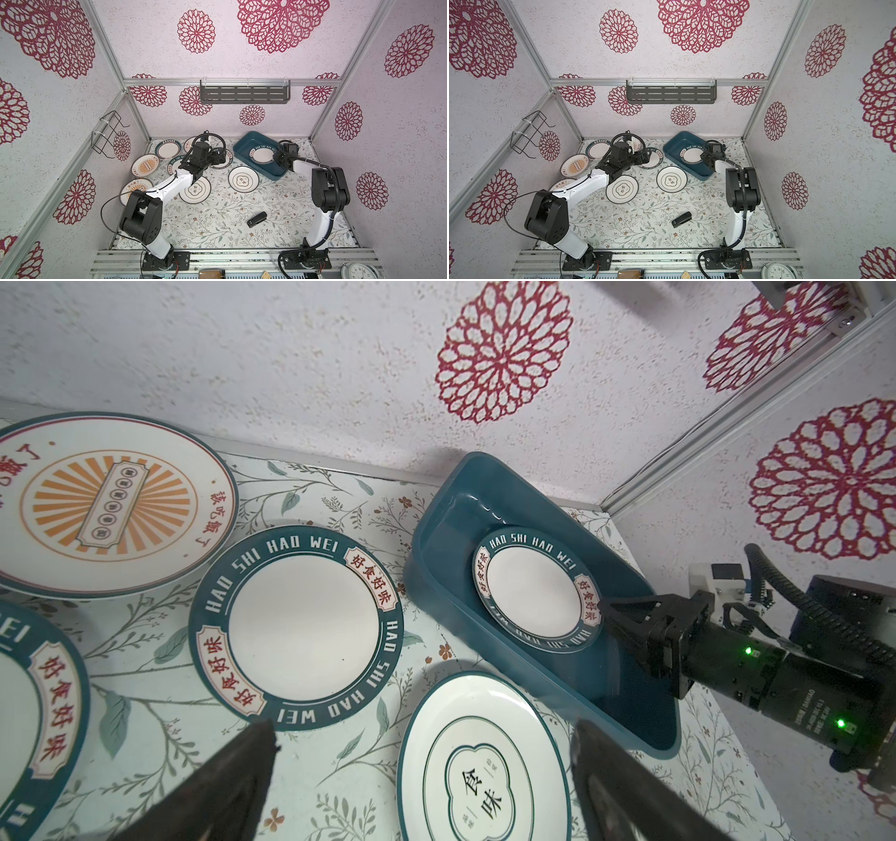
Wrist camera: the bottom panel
Query: To get my fingers lined up with the lettered-rim plate @ (534, 592), which way and how far do I move sideways?
(A) 16 cm right
(B) 16 cm left
Result: (A)
Query: What depth would a depth sensor at the camera report for the lettered-rim plate @ (534, 592)?
(A) 43 cm
(B) 69 cm
(C) 110 cm
Result: (A)
